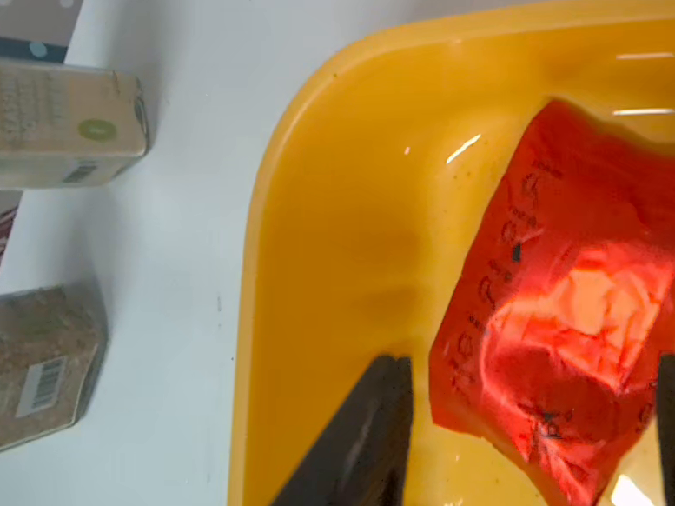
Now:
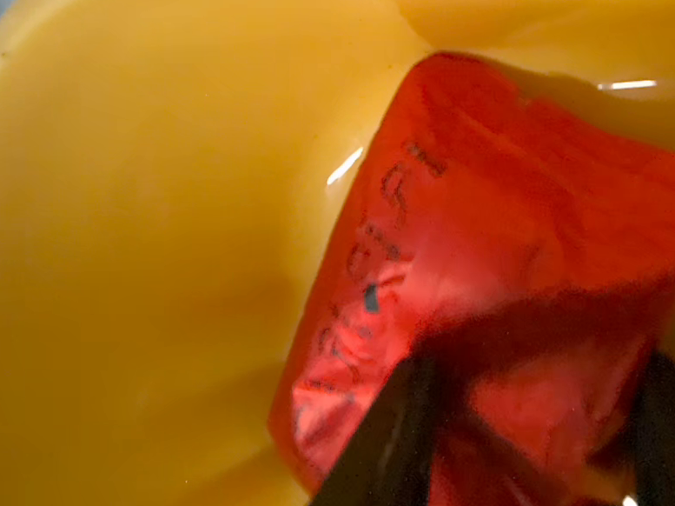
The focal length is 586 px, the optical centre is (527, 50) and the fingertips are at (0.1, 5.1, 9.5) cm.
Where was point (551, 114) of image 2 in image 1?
[618, 142]
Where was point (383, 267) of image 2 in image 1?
[525, 233]
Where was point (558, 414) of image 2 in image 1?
[632, 309]
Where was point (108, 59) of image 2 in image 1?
[379, 82]
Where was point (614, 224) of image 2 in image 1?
[661, 204]
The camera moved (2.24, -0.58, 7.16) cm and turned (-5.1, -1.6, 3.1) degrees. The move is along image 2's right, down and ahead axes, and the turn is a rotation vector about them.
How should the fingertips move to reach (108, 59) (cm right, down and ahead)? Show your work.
Same point in image 1: (379, 82)
Lens distortion: small
With the camera's turn undone = (379, 82) rotated by (5.1, 1.6, -3.1) degrees = (397, 37)
Shift in x = 397 - 108 = 289 px
Pixels from centre = 397 - 527 = -130 px
Depth = (focal length · move right - pixels from centre · move ahead) / shift = (586 · 2.24 - (-130) · 7.16) / 289 = (1312.64 - (-930.8)) / 289 = 2243.44 / 289 = 7.8 cm
Right of the camera = (x - centre x) · depth / focal length = (108 - 527) · 7.8 / 586 = -5.6 cm
Down from the camera = (y - centre y) · depth / focal length = (59 - 50) · 7.8 / 586 = 0.1 cm
From the fingertips = (right, down, depth) - fingertips = (-5.6, 0.1, 7.8) - (0.1, 5.1, 9.5) = (-5.7, -5.0, -1.7) cm
Between the fingers? no
